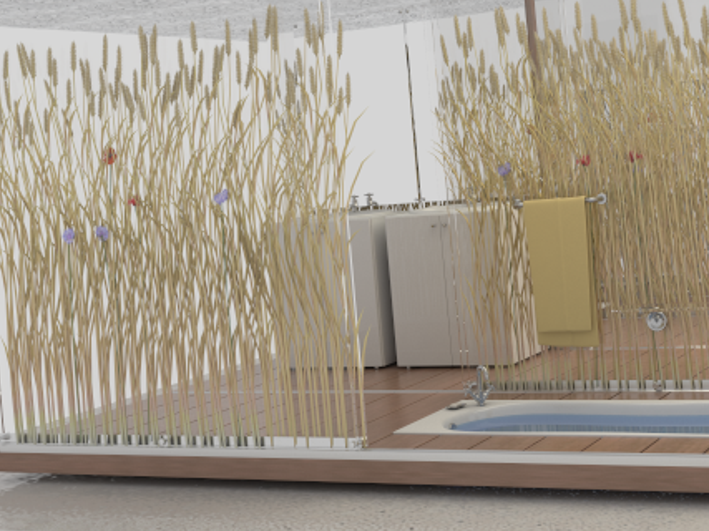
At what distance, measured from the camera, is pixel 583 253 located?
6.37 metres

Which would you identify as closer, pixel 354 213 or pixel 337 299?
pixel 337 299

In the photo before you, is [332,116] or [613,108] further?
[613,108]

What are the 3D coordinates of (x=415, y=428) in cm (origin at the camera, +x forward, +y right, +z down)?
(598, 25, 65)

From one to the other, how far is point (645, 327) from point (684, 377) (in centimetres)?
27

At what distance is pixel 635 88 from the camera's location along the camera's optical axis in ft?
20.6

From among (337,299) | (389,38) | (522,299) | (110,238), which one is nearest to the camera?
(337,299)

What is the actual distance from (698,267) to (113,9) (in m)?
2.67

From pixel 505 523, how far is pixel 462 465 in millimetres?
443

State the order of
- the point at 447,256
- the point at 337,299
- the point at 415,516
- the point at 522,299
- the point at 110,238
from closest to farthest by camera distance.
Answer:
the point at 415,516, the point at 337,299, the point at 110,238, the point at 522,299, the point at 447,256

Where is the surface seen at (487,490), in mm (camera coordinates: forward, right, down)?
(5576, 495, 835)

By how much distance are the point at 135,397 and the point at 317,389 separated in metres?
0.87

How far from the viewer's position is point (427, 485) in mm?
5744

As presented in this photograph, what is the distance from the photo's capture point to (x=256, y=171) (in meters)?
5.73

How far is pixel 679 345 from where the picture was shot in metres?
6.31

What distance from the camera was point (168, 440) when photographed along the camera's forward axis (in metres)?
6.05

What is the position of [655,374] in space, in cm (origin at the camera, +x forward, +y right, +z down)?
(637, 129, 46)

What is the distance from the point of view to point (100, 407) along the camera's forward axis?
6199 millimetres

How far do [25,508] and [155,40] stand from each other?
76.4 inches

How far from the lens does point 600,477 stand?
17.2ft

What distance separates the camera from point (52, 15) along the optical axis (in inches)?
241

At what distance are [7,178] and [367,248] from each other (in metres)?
2.12

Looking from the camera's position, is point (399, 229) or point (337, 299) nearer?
point (337, 299)
